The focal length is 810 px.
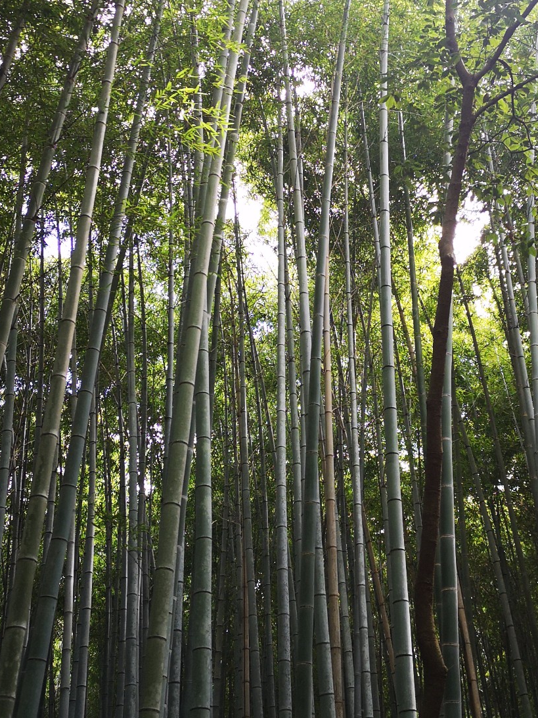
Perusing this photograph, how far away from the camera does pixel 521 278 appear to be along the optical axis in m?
5.17

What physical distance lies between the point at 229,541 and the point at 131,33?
130 inches

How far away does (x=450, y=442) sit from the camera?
3.26 meters

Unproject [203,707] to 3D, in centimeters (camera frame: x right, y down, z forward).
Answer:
(-19, 101, 243)

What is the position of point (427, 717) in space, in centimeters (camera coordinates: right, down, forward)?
(36, 80, 184)

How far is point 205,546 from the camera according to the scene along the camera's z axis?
2611mm

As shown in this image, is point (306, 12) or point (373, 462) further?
point (373, 462)

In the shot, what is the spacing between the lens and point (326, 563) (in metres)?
3.57

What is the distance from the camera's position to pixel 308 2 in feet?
16.6

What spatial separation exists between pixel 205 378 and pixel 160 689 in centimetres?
125

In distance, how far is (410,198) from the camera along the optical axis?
5123 mm

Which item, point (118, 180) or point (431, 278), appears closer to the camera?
point (118, 180)

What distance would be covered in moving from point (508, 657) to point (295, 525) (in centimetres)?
218

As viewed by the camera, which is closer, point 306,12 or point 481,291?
point 306,12

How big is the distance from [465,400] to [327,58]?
3.14m

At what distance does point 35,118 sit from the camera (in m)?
4.64

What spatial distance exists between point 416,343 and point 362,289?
54.1 inches

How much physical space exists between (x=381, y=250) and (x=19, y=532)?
3219 millimetres

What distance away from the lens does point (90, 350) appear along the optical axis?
2.93 metres

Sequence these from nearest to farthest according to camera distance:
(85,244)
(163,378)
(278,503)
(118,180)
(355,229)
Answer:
1. (85,244)
2. (278,503)
3. (118,180)
4. (355,229)
5. (163,378)

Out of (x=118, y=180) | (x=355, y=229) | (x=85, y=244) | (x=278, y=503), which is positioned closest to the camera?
(x=85, y=244)

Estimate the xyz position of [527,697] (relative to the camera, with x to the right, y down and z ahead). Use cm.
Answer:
(142, 185, 445)

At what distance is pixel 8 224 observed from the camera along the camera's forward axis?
206 inches
